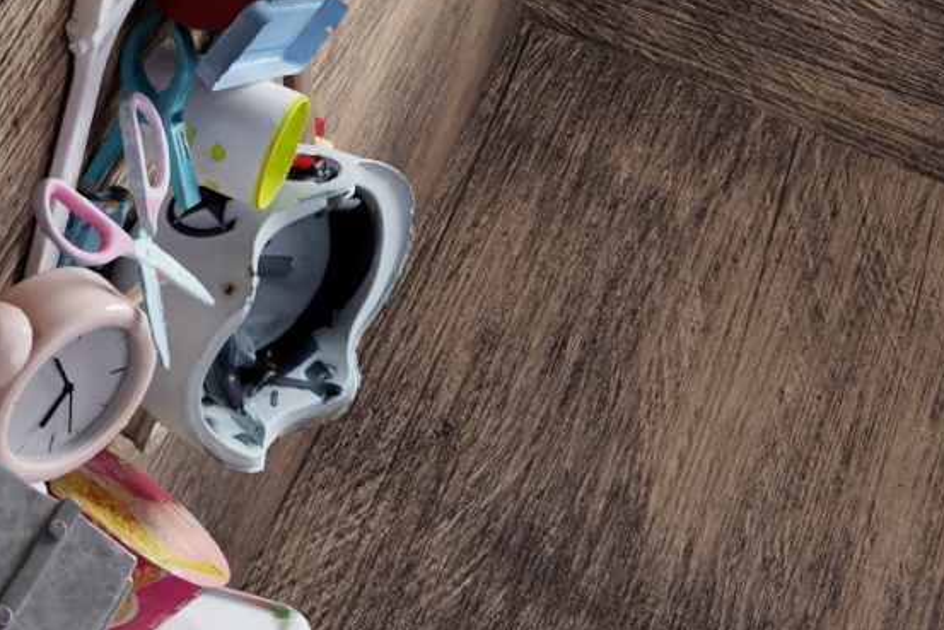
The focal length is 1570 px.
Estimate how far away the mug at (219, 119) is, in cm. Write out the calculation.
Edge pixels: (145, 63), (309, 141)
True size ≈ 12.3 cm
Size in the image = √((309 − 145)² + (141 − 63)²) = 182 px
Distance from the camera = focal length × true size ÷ size in the image = 1570 × 12.3 ÷ 182 = 106.1 cm
